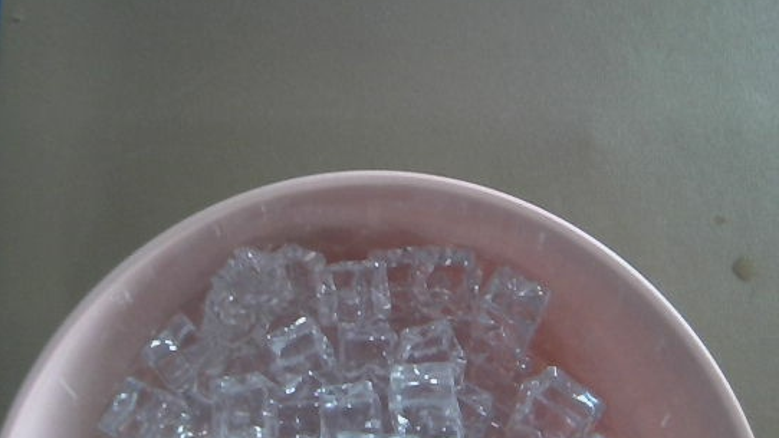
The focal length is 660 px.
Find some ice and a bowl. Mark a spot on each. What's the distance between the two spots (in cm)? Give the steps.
Ice: pixel (423, 392), depth ≈ 21.7 cm
Bowl: pixel (611, 331), depth ≈ 19.5 cm
Offset across the image ≈ 5.8 cm
Depth offset = 21.7 − 19.5 = 2.2 cm
Distance = √(offset across the image² + depth offset²) = √(5.8² + 2.2²) = 6.2 cm
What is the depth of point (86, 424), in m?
0.209
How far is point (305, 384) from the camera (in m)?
0.221
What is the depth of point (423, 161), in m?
0.276
